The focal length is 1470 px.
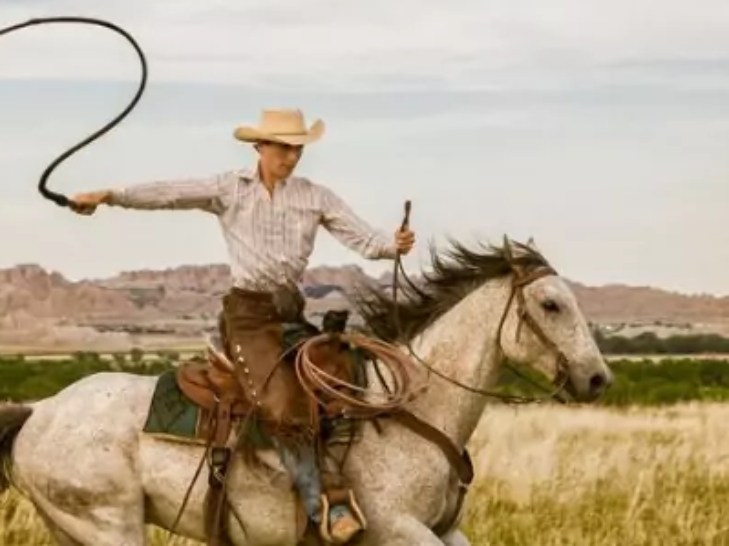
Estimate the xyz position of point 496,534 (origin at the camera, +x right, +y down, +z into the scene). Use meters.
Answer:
(1.17, 2.32, 12.94)

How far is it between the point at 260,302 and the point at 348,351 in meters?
0.52

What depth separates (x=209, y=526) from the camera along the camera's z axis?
7.53 metres

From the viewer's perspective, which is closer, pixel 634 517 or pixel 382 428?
pixel 382 428

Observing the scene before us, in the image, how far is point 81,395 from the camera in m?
7.82

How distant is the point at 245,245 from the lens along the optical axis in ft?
25.0

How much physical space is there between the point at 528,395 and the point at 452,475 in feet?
2.71

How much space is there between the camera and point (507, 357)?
7.66 m

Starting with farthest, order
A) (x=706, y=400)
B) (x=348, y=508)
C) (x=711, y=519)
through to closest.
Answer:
1. (x=706, y=400)
2. (x=711, y=519)
3. (x=348, y=508)

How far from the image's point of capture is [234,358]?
759 cm

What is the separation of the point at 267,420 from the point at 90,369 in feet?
149

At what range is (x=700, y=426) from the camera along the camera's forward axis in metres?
25.2

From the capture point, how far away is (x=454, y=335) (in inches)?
303

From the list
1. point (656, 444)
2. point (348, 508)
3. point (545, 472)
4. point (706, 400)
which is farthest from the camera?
point (706, 400)

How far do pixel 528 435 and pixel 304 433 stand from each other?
56.0ft

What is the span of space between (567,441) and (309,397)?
1589 cm

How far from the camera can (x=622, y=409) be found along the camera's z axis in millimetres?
35106

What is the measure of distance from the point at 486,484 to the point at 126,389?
345 inches

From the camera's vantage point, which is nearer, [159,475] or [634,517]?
[159,475]

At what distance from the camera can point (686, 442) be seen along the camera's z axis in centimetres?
2135

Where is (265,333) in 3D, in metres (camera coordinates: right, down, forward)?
(-0.51, 0.31, 7.58)

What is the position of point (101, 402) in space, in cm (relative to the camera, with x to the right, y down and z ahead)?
(-139, 69, 776)

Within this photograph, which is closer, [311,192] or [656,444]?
[311,192]
